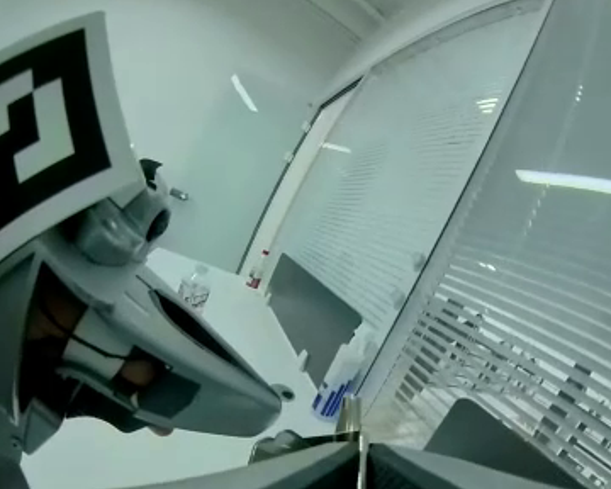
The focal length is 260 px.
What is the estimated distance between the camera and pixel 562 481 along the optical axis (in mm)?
106

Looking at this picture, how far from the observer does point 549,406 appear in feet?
0.629

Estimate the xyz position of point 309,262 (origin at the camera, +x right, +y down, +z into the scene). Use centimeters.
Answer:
(1.5, 6.6, 99.1)

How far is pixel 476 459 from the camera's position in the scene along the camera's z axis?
204 millimetres

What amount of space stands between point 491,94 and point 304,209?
952 millimetres

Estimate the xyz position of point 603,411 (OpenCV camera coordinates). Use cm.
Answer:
(34.5, 17.5, 12.8)

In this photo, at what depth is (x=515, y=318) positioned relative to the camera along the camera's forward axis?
29.9cm

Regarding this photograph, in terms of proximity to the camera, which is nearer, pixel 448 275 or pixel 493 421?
pixel 493 421

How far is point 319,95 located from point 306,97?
0.137m

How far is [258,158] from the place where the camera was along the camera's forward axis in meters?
2.455

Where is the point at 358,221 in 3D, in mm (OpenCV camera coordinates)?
(166, -76, 821)

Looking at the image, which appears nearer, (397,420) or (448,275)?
(397,420)

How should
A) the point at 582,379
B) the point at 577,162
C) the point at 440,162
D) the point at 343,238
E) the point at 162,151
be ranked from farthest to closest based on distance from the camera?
the point at 162,151 > the point at 343,238 > the point at 440,162 > the point at 577,162 > the point at 582,379

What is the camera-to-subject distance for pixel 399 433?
36.5 cm

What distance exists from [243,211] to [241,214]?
1.32 inches

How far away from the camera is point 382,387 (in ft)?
1.497

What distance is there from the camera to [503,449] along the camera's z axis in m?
0.184

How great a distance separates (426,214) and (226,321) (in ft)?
2.274

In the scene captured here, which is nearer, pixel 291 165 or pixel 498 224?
pixel 498 224

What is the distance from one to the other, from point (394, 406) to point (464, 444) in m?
0.192

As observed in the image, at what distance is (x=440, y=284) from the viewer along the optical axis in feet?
1.509

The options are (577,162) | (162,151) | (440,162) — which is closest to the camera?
(577,162)

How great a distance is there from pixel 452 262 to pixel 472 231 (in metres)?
0.075
